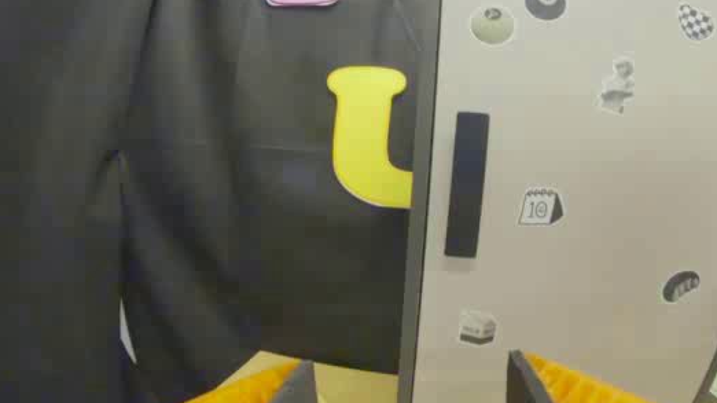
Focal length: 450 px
* **viewer distance to point (535, 373):** 128 millimetres
* **range to point (394, 63):** 875 millimetres
* **Euclidean distance point (394, 63) to point (302, 135):** 260 millimetres
* **distance between point (294, 153) and point (249, 219):** 194 millimetres
* **measured depth of point (249, 219):** 948 millimetres
* **3D dist point (136, 394) to point (535, 373):** 1233 millimetres
